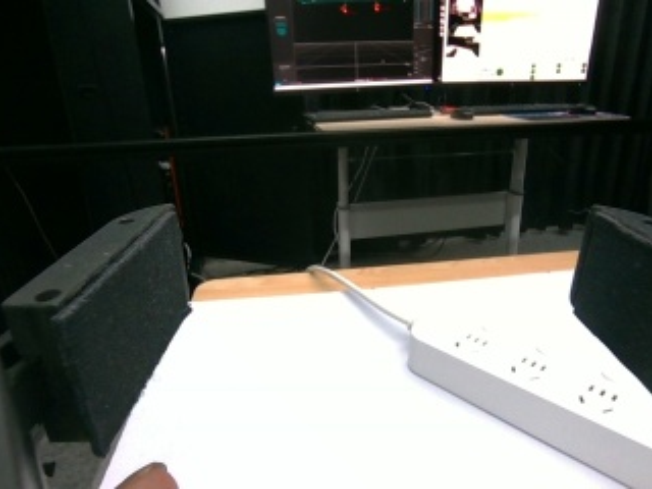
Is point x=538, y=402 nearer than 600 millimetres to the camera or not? Yes
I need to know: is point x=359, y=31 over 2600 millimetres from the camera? No
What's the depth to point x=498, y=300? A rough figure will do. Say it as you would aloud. Four hundred thirty-four millimetres
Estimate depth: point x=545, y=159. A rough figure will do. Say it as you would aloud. Two thousand four hundred forty-three millimetres
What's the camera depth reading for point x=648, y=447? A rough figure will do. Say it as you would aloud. Two hundred fourteen millimetres
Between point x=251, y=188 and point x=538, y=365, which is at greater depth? Point x=251, y=188
